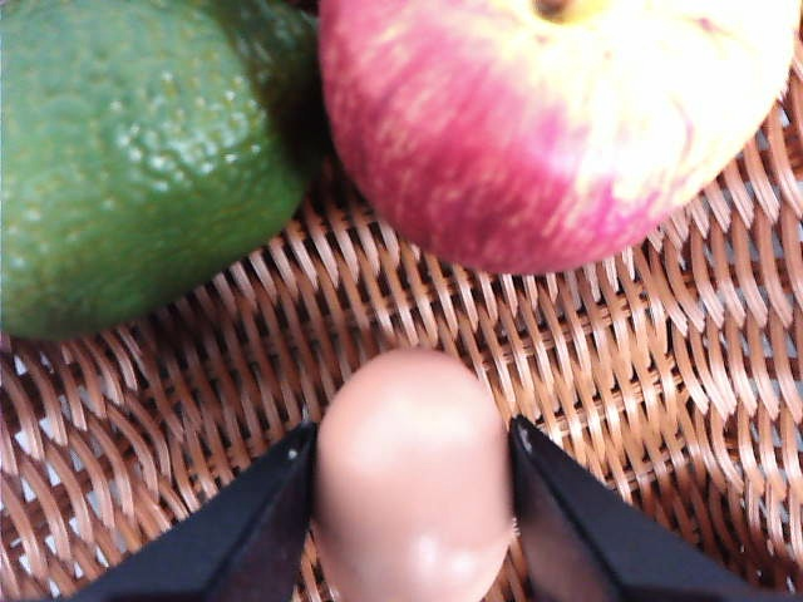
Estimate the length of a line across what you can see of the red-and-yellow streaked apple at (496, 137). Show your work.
Real size: about 6.0 cm
Edges: (334, 137), (750, 137)
Size in the image = 750 - 334 = 416 px
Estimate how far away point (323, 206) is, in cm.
13.8
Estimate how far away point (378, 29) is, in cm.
7.1
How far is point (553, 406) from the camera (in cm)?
14.7
